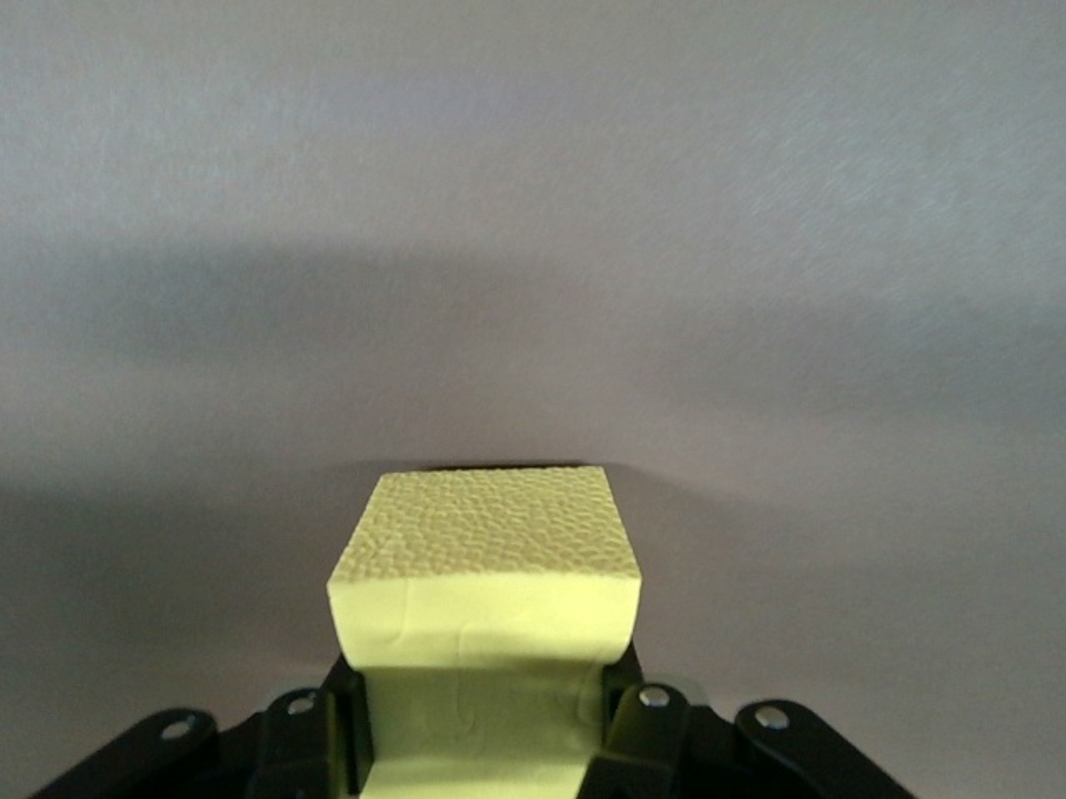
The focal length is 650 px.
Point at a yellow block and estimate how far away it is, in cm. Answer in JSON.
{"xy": [483, 590], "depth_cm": 12.2}
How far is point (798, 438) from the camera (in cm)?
18.3
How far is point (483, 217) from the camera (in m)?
0.17
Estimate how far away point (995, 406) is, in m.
0.18
